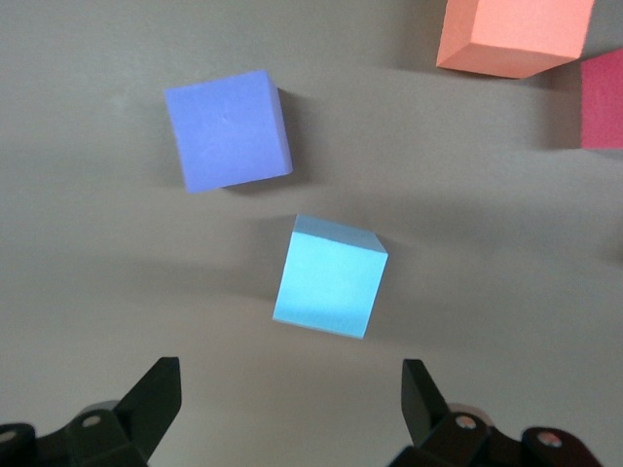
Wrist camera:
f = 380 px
[request] Right or left: which way to slide the gripper toward the orange block at [498, 38]?
[reply] Right
[request] Could you estimate how far the blue block at [226, 121] is from the fingertips of the gripper?
[reply] 142 mm
[request] Relative to where the hand is now, is the pink cube at [602, 72] left or right?
[reply] Right
[request] Along the tool's pointing axis, how far past the tip is the pink cube at [602, 72]?
[reply] 97 mm
[request] How far up or down in the gripper frame must the TCP shift to be aligned with the orange block at [498, 38]?
[reply] Up: 166 mm
